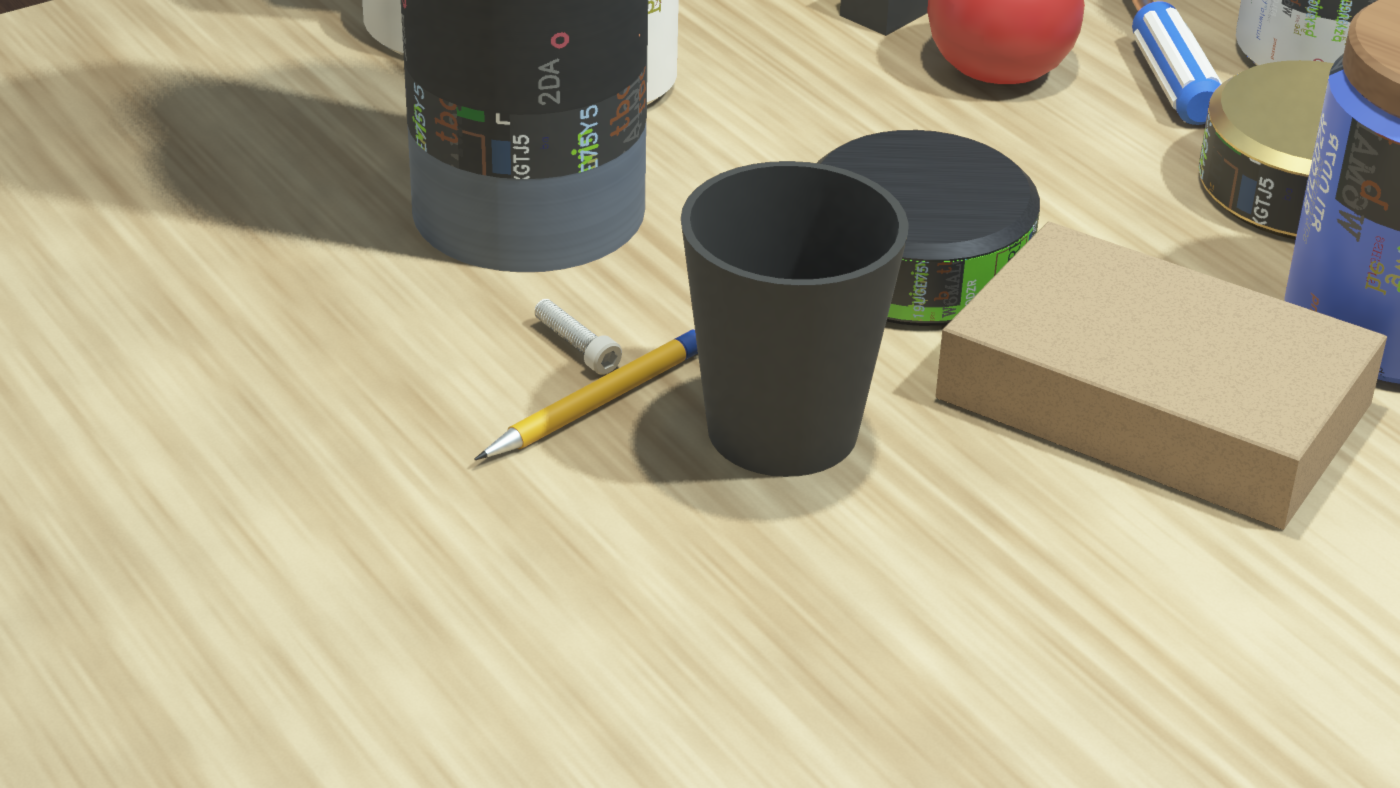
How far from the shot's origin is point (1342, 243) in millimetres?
838

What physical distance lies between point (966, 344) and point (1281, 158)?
16.9 cm

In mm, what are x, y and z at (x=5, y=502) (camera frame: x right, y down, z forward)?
(-222, 35, 789)

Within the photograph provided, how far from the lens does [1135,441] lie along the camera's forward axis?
80.8cm

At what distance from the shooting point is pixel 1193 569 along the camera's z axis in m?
0.778

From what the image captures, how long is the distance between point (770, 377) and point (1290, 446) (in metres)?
0.165

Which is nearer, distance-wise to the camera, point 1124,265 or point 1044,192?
point 1124,265

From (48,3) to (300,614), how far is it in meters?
0.415

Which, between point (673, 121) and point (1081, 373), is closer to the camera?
point (1081, 373)

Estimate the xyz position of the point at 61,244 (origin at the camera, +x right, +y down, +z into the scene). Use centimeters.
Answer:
(-23.4, -5.5, 90.8)

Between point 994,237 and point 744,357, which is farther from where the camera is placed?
point 994,237

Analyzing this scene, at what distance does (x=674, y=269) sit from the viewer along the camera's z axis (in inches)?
35.63

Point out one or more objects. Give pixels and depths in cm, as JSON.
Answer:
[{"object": "box", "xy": [1161, 371], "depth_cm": 81.1}, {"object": "bolt", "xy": [580, 337], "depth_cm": 85.4}]

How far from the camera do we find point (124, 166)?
3.125 feet

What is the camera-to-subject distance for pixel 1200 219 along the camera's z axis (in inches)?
37.05

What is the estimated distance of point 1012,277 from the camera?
0.853 meters

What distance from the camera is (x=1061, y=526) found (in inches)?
31.21

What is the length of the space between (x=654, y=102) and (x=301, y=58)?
149mm
